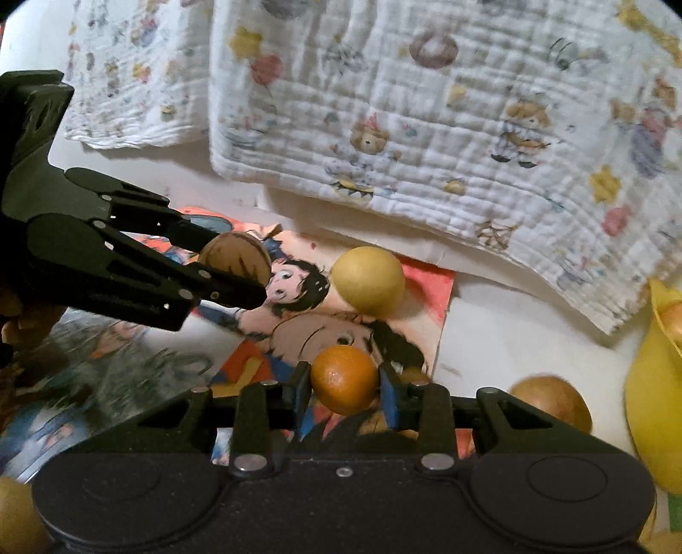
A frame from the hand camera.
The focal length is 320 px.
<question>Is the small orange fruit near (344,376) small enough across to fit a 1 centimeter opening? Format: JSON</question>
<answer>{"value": false}</answer>
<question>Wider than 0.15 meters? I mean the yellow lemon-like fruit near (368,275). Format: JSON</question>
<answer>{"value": false}</answer>
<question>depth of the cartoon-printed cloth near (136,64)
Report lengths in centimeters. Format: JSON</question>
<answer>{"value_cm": 28.6}</answer>
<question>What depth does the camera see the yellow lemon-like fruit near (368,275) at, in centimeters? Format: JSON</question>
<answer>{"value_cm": 25.6}</answer>
